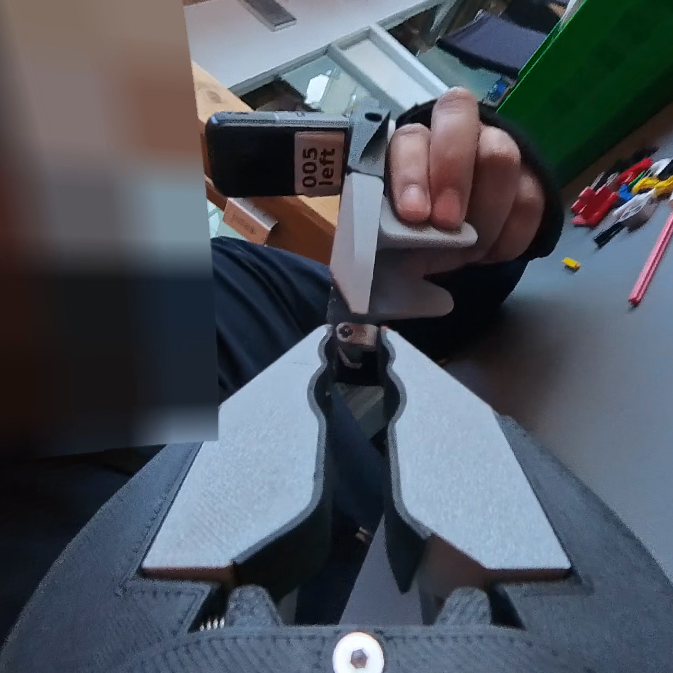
closest between point [395, 435] and point [446, 134]:
Point [395, 435].
sensor-to-point [274, 630] distance:
0.050 m.
distance from camera to point [481, 148]:
0.212 m.
viewer distance to point [295, 511]:
0.070 m.
farther target (point [280, 299], point [496, 522]):
Point [280, 299].
